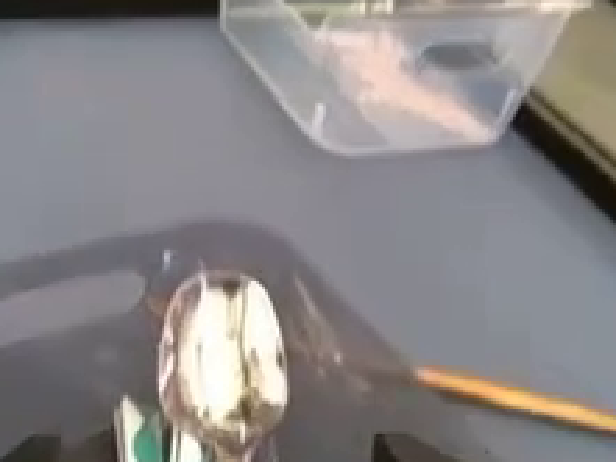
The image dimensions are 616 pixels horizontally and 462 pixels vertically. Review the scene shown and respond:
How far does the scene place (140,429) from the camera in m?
0.291

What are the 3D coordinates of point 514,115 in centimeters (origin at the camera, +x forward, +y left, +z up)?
(57.3, -11.7, 6.6)

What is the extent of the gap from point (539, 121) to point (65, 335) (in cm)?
35.9

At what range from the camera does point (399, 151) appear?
0.529 metres

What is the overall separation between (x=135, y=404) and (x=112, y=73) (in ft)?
0.942

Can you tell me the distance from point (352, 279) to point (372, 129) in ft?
0.399

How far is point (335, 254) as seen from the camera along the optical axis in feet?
1.434

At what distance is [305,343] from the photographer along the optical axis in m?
0.300

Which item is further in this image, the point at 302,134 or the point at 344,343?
the point at 302,134

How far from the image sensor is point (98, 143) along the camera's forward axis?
475mm

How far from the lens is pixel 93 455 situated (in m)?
0.301

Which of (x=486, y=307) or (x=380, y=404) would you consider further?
(x=486, y=307)

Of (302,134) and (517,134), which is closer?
(302,134)

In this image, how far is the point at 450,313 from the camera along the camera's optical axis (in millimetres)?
419

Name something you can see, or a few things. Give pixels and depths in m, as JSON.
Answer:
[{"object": "tub", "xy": [394, 59], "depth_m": 0.499}, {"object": "silver spoon", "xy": [213, 391], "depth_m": 0.273}]

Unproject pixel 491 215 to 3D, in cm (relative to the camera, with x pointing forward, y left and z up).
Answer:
(49.2, -9.1, 0.6)

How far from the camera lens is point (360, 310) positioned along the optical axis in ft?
1.339
